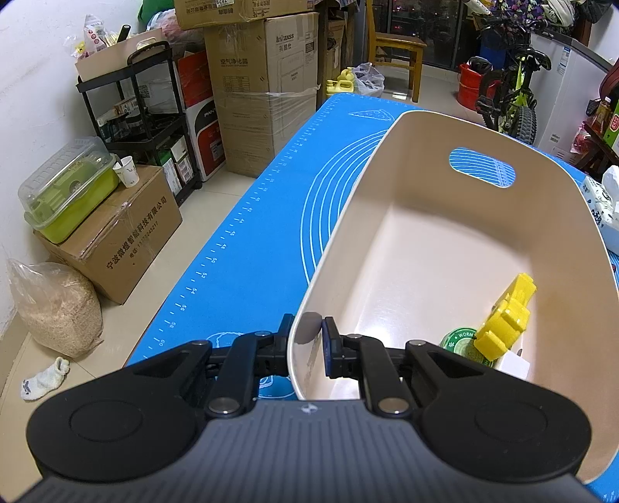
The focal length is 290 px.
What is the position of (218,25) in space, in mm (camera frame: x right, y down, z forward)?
(-278, -685, 639)

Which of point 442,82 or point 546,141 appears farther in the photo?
point 442,82

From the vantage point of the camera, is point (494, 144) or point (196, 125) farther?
point (196, 125)

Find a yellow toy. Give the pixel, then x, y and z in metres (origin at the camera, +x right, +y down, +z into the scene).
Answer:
[507,317], at (0.138, 0.046, 0.166)

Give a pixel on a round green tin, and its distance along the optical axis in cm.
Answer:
[462,346], 19.3 cm

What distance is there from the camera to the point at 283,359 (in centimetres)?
9.6

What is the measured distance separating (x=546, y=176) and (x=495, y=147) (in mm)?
66

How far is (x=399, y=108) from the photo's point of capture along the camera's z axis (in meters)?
0.523

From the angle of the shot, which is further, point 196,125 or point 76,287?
point 196,125

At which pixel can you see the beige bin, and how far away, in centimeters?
[426, 240], 29.0 centimeters

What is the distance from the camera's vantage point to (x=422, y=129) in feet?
0.842

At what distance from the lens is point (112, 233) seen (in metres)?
0.647

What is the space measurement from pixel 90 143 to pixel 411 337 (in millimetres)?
922

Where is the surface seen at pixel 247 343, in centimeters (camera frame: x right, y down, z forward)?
(-2.1, 3.1, 9.3)

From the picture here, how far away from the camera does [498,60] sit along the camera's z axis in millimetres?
1393

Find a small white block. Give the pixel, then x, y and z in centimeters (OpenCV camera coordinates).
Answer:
(515, 364), at (16.5, 9.0, 17.8)

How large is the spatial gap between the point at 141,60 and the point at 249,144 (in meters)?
0.503

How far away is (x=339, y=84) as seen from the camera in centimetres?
125.2

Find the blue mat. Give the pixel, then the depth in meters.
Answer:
(248, 248), 0.284 meters

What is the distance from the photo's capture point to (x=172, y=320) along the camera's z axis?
0.231 meters

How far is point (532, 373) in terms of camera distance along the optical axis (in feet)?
0.602

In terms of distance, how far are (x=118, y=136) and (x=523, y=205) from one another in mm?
1086

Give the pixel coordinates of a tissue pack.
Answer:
(602, 209)
